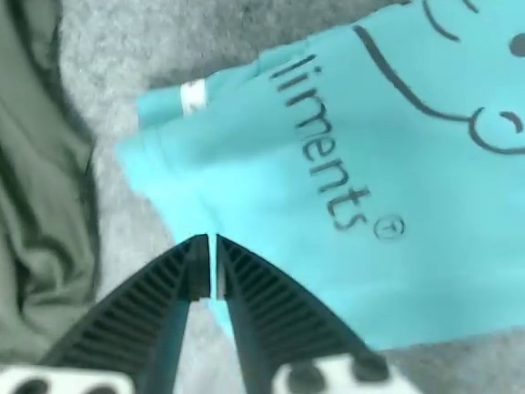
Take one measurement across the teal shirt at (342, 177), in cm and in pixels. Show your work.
True size ≈ 13.6 cm
Edges: (314, 35), (377, 347)
Size in pixels = √((377 - 314)² + (347 - 35)²) = 318 px
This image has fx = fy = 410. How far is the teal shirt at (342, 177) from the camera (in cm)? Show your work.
Distance = focal length · true size / size in pixels = 410 · 13.6 / 318 = 17.5 cm
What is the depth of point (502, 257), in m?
0.17
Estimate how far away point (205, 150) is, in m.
0.16
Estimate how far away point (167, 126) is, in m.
0.16
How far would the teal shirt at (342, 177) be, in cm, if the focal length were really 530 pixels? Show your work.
Distance = focal length · true size / size in pixels = 530 · 13.6 / 318 = 22.7 cm
